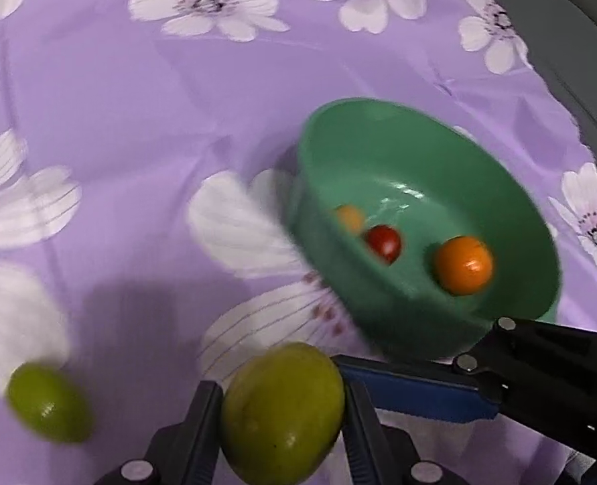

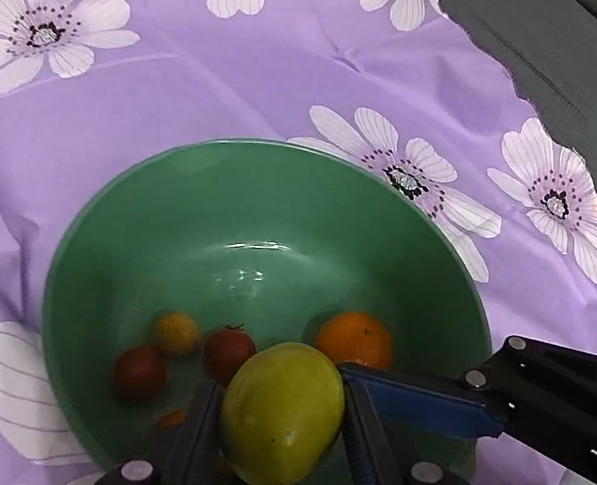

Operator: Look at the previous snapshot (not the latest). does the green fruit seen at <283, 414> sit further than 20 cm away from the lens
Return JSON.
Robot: {"result": false}
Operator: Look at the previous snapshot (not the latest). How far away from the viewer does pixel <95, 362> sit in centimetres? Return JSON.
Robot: {"result_cm": 19.0}
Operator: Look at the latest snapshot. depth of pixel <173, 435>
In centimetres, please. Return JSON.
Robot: {"result_cm": 8.6}
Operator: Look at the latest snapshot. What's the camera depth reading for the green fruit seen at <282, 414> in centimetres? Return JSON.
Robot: {"result_cm": 9.1}
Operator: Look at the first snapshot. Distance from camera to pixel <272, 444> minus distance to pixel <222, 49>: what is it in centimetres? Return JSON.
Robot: {"result_cm": -34.7}
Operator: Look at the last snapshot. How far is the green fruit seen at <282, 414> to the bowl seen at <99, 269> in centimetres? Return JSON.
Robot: {"result_cm": 13.2}
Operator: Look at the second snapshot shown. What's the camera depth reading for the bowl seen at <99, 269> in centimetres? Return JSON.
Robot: {"result_cm": 18.2}
